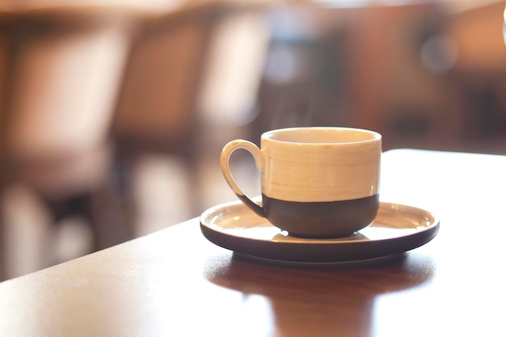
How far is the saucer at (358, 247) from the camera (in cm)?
87.2
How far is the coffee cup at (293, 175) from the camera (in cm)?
88.3
